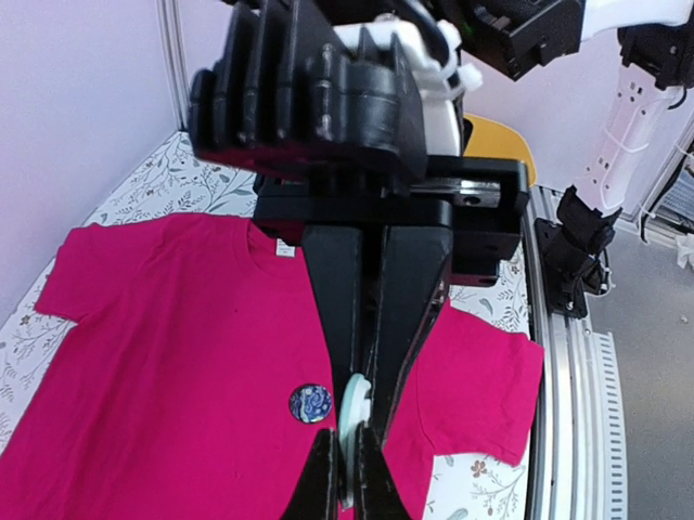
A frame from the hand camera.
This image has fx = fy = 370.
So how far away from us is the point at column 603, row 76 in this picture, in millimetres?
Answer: 484 mm
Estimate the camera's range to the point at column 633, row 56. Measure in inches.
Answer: 10.2 in
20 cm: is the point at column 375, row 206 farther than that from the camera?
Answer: no
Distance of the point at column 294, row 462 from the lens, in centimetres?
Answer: 31.9 cm
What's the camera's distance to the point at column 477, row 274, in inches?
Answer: 5.9 in
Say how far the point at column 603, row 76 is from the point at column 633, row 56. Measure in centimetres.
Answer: 29.7 cm
